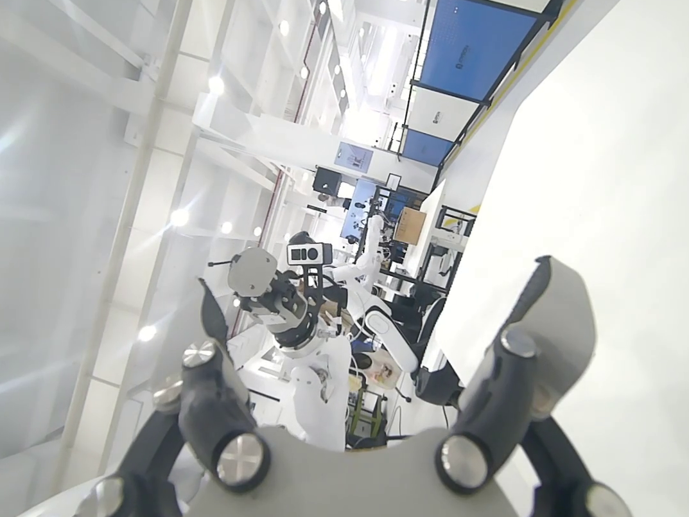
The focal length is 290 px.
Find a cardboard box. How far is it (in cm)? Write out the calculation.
Position in the image: (411, 220)
Edge pixels: (404, 242), (415, 209)
Size in the image = sqrt((415 - 404)^2 + (242 - 209)^2) = 35 px
True size ≈ 23.3 cm
Distance from the camera = focal length * true size / size in the image = 290 * 23.3 / 35 = 193.1 cm
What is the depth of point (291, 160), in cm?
381.0
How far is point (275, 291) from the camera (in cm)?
33.9
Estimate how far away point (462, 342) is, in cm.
53.4
